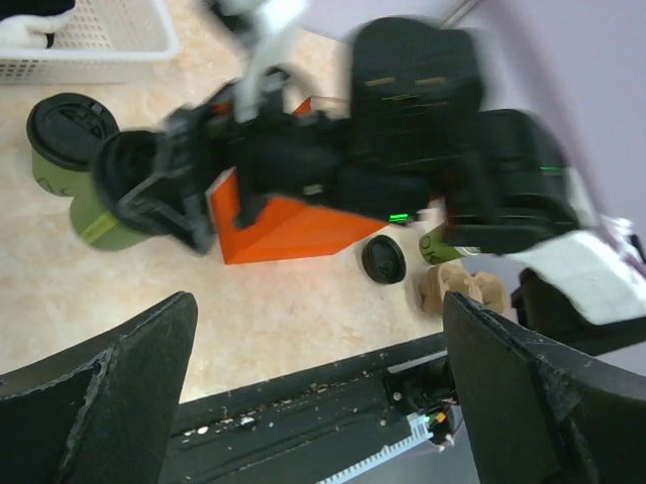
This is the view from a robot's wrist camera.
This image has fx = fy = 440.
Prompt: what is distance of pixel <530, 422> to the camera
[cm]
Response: 8.6 centimetres

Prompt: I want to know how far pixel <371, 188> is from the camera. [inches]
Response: 10.2 inches

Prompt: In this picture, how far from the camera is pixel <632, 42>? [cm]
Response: 79.1 centimetres

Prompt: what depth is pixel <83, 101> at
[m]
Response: 0.466 metres

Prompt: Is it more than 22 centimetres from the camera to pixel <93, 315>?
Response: yes

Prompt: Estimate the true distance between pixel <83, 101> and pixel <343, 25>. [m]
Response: 0.708 metres

